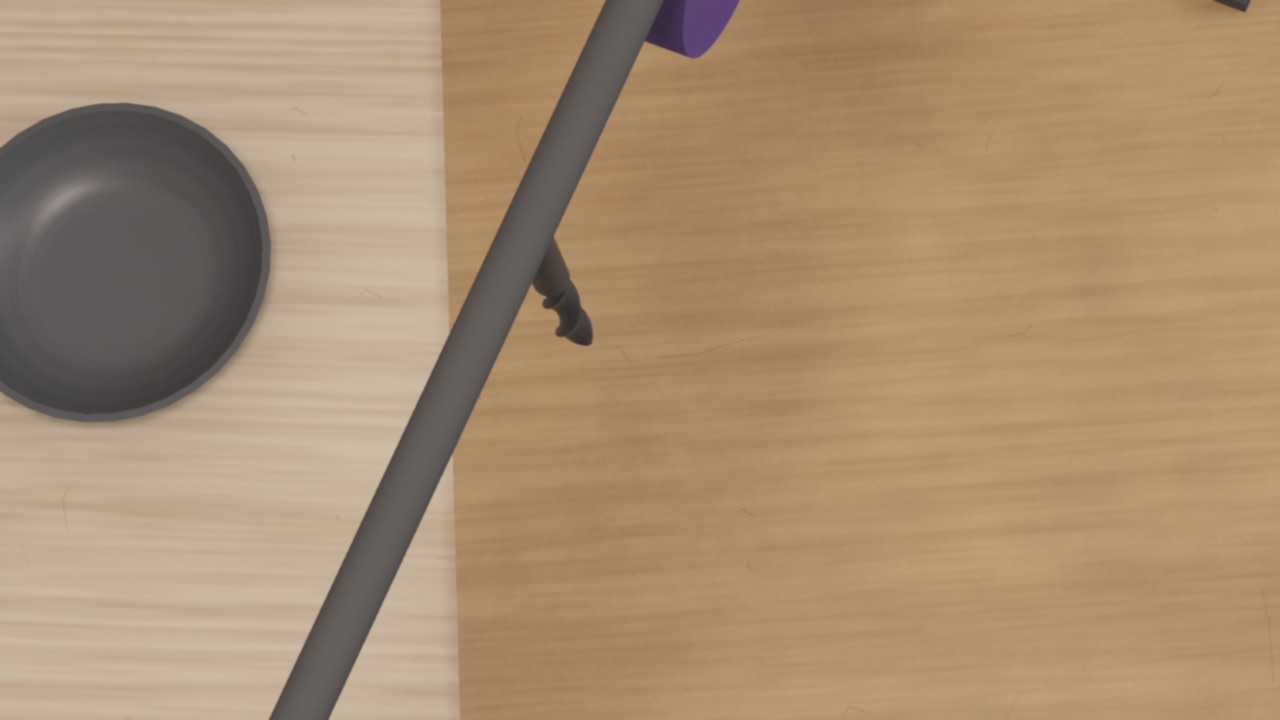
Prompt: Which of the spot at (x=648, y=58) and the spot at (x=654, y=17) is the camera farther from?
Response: spot at (x=648, y=58)

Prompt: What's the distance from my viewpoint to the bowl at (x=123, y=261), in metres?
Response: 1.79

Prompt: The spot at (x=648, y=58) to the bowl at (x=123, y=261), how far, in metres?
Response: 0.20

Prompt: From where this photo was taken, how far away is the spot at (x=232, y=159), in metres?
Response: 1.78

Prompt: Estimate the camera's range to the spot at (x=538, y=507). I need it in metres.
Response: 1.75

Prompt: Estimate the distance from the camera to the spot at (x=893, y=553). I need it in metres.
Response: 1.73

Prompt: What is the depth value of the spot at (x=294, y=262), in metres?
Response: 1.79

